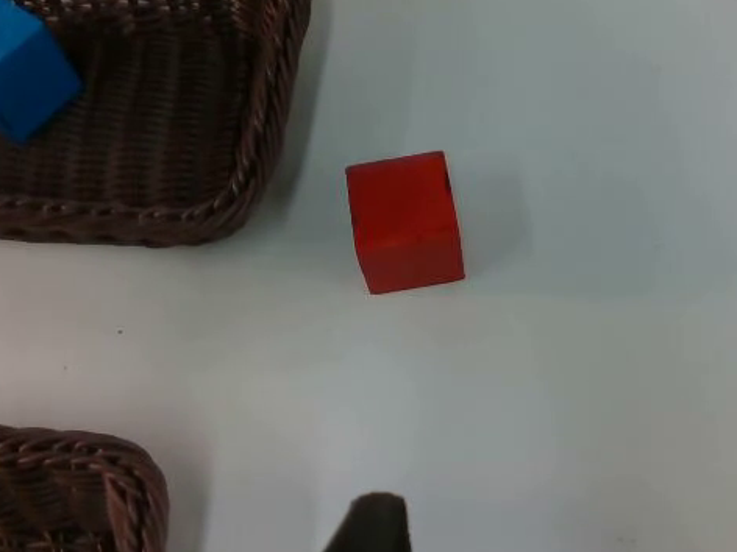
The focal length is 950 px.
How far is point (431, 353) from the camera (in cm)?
46.9
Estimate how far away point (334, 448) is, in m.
0.451
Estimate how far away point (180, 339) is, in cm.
48.3
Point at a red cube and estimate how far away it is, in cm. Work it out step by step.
Position in the image: (403, 222)
Edges: (393, 158), (415, 287)
Size in pixels = sqrt((415 - 393)**2 + (287 - 158)**2) = 131 px
Real size ~ 6.5 cm
Distance from the camera = focal length * real size / size in pixels = 950 * 6.5 / 131 = 47.1 cm
